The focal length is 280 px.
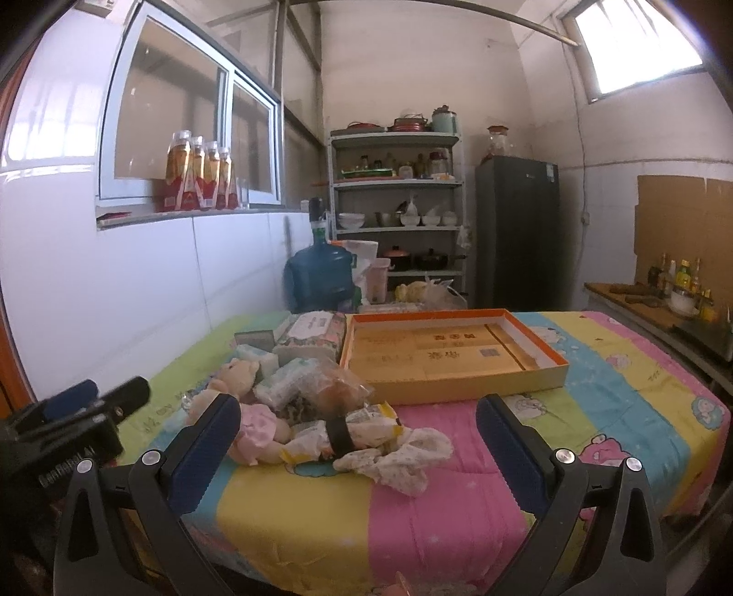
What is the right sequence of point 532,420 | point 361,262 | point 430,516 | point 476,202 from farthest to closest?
point 476,202
point 361,262
point 532,420
point 430,516

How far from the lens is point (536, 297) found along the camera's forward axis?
1.85m

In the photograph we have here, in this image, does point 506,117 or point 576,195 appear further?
point 506,117

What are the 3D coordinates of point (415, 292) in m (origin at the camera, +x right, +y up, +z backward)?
(0.274, 0.109, -1.391)

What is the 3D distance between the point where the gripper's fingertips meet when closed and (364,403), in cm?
15.3

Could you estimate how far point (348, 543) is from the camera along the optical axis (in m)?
0.16

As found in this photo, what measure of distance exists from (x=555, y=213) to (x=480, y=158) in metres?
0.83

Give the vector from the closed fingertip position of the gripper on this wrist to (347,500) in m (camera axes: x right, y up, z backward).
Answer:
(-0.012, -0.116, -0.066)

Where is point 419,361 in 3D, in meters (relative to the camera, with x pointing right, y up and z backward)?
(0.085, -0.068, -0.398)

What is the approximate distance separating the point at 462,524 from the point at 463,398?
0.16 meters

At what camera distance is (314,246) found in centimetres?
113.1

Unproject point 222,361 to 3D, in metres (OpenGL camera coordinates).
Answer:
(-0.234, -0.080, -0.436)

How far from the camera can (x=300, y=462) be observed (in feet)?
0.76

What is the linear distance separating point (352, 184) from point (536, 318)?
172.7cm

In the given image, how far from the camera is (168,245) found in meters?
0.44

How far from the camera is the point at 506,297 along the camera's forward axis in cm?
187.3

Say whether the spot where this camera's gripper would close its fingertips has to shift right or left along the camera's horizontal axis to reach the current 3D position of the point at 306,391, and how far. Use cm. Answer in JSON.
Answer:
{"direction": "left", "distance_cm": 5.6}

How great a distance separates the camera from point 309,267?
1.10 meters

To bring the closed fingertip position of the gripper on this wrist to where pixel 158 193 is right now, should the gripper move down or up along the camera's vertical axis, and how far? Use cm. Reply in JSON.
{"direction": "up", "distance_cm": 30.3}

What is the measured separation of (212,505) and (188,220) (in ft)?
1.78

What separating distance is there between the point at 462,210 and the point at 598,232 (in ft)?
3.44

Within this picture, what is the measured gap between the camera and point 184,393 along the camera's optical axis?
0.34 metres

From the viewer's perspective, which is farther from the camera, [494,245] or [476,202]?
[476,202]

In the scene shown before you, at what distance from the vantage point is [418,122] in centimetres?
174.9

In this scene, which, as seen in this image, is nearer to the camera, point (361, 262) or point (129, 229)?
point (129, 229)

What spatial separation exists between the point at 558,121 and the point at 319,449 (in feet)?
8.72

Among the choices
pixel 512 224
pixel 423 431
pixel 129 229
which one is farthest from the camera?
pixel 512 224
